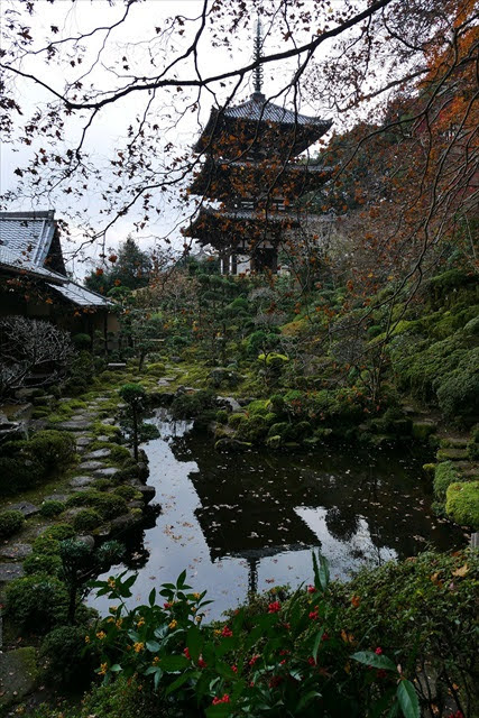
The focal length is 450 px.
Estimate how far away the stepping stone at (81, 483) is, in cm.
650.4
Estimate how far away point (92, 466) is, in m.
7.189
